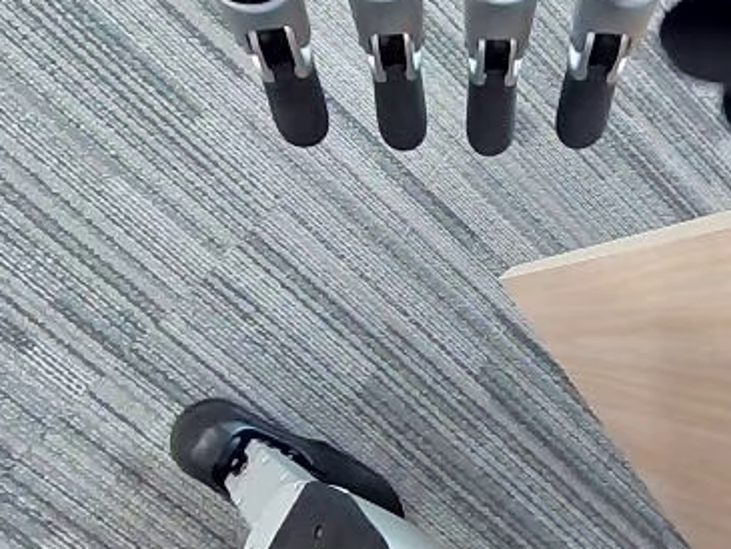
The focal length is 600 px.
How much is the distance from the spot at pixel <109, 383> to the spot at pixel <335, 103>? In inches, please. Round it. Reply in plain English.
The spot at pixel <109, 383> and the spot at pixel <335, 103> sit about 11 in from each other.
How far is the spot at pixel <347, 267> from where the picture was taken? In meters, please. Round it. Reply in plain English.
The z-distance from the camera to the spot at pixel <347, 267> is 0.53 m.
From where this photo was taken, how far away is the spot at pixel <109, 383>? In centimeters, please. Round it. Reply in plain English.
Measured from the camera, the spot at pixel <109, 383> is 50 cm away.
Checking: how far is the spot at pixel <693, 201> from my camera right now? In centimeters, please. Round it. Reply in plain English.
The distance from the camera to the spot at pixel <693, 201> is 60 cm.
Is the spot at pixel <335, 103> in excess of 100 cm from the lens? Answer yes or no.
No
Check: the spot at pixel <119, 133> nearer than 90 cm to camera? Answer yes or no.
Yes
